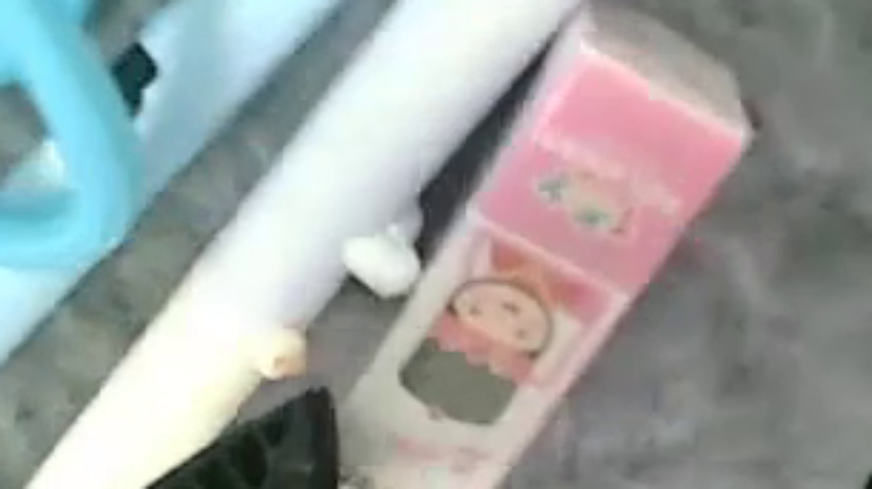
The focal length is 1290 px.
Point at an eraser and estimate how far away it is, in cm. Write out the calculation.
Location: (553, 278)
Edges: (435, 246), (592, 356)
Size in pixels = sqrt((592 - 435)^2 + (356 - 246)^2) = 192 px
Physical size ≈ 1.9 cm
Distance from the camera = focal length * physical size / size in pixels = 1290 * 1.9 / 192 = 12.8 cm
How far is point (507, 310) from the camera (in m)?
0.122
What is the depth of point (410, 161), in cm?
11.8
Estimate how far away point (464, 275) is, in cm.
12.1
